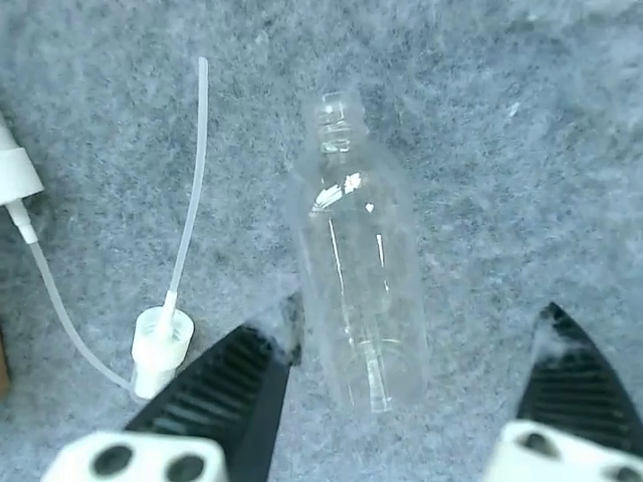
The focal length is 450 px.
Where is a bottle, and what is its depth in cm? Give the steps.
Position in the image: (351, 272)
Edges: (300, 266), (415, 243)
Size in the image = √((415 − 300)² + (266 − 243)²) = 117 px
True size ≈ 4.7 cm
Depth = focal length × true size ÷ size in the image = 450 × 4.7 ÷ 117 = 18.1 cm
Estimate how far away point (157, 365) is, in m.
0.186
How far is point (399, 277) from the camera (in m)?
0.184
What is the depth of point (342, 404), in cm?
21.4
